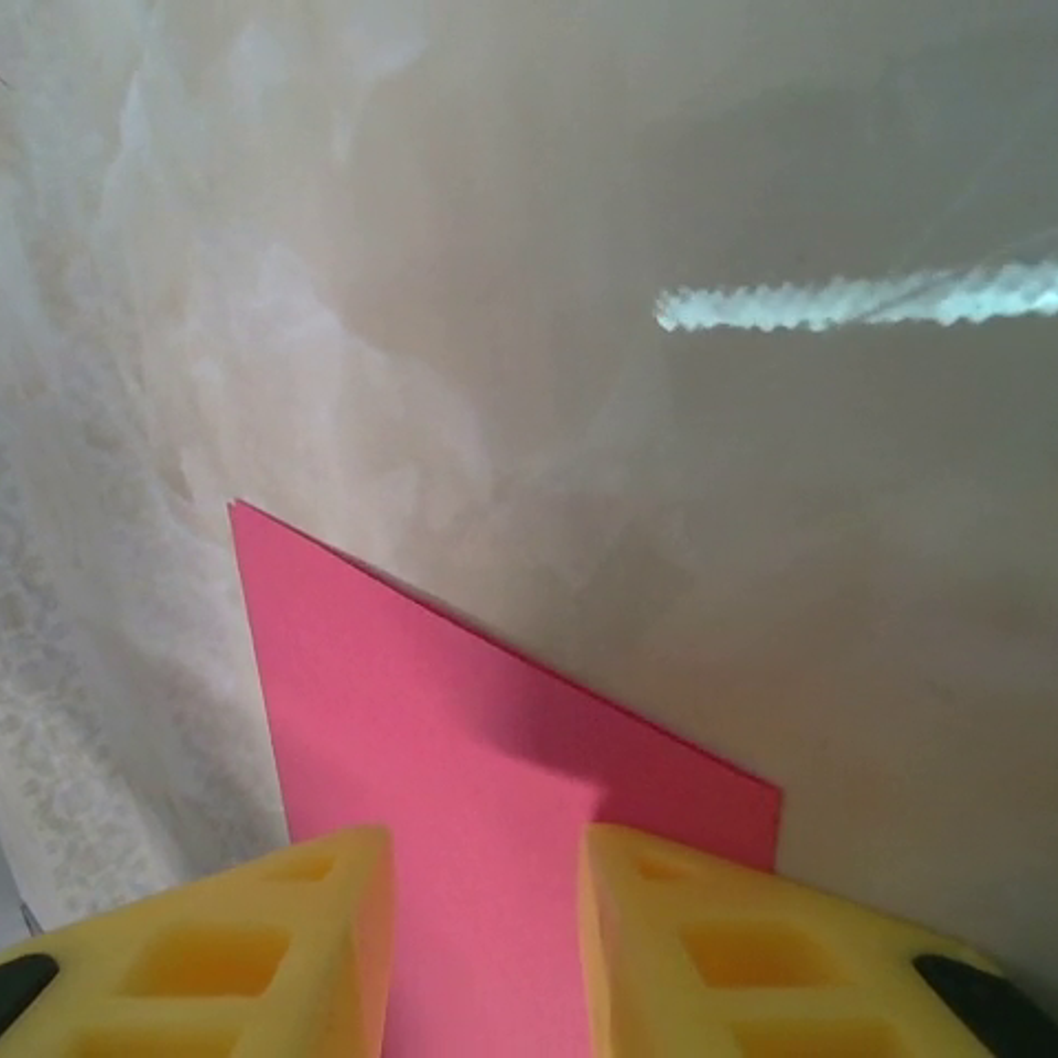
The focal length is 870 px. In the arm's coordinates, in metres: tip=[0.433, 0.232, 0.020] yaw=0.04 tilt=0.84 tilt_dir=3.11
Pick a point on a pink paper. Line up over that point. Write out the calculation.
Pink paper: at (439, 706)
Going straight down, the gripper lands at: (553, 822)
Offset right in the image ≈ -0.020 m
Offset up in the image ≈ 0.006 m
Image right, in the arm's axes = (cos(yaw), sin(yaw)) = (cos(0.04), sin(0.04)) = (0.999, 0.040)
Image up, in the arm's axes = (-sin(yaw), cos(yaw)) = (-0.040, 0.999)
Move = offset right × image right + offset up × image up = -0.020 × (0.999, 0.040) + 0.006 × (-0.040, 0.999) = (-0.020, 0.005) m
New position = tip + move = (0.433, 0.232) + (-0.020, 0.005) = (0.413, 0.237) m
Length of the move = √((-0.020)² + 0.005²) = 0.021 m
Lined up to begin with (within 0.02 m)? 0.021 ≥ 0.02, so no
